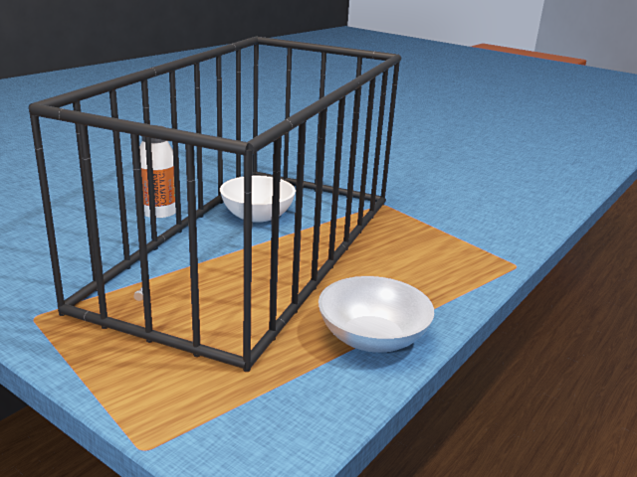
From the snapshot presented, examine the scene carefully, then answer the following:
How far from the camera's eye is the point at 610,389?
1878 mm

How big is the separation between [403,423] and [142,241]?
0.848 ft

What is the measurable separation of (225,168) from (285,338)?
17.31 inches

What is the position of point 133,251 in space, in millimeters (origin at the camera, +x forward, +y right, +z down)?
(721, -204, 15)

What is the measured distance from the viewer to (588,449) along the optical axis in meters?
1.65

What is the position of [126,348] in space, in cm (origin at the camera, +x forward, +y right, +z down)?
(56.3, -16.5, 9.5)

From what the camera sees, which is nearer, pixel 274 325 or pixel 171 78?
pixel 274 325

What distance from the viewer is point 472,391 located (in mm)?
1837

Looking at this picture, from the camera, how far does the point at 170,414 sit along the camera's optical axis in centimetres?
49.3

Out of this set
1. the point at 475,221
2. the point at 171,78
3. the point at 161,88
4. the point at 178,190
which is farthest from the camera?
the point at 161,88

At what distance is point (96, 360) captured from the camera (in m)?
0.55

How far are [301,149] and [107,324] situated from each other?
23.1cm

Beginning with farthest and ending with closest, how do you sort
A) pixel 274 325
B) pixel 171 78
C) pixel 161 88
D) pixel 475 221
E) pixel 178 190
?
pixel 161 88 > pixel 475 221 > pixel 178 190 > pixel 171 78 > pixel 274 325

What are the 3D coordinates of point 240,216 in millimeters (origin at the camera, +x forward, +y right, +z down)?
(790, -94, -27)

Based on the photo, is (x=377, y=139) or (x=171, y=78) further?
(x=377, y=139)

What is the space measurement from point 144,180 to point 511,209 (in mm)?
482

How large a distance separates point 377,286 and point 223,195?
25.2cm

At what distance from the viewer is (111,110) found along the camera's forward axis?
2.001ft

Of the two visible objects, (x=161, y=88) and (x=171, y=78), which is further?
(x=161, y=88)

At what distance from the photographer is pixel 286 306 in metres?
0.64

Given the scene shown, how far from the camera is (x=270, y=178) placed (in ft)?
2.77

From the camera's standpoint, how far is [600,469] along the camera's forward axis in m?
1.59

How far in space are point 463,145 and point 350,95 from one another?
0.36m
